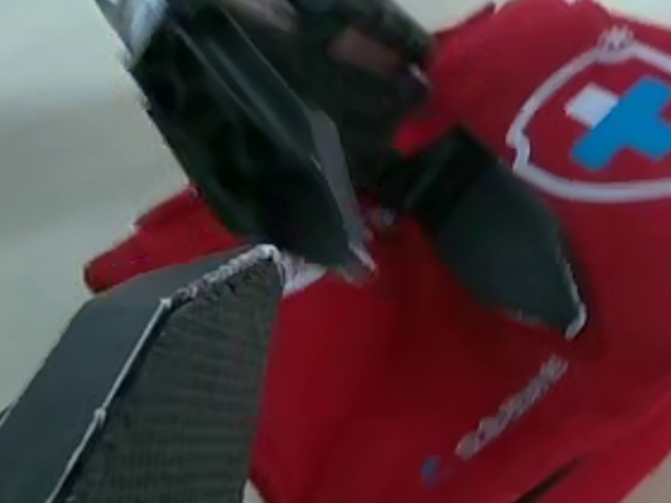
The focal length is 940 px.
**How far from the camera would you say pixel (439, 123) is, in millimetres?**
Approximately 280mm

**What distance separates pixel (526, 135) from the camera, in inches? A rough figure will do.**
Approximately 10in

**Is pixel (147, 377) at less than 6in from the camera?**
Yes

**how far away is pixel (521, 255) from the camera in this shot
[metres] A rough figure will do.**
Approximately 0.23m

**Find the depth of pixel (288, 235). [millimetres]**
Approximately 184mm

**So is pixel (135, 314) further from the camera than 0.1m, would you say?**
No

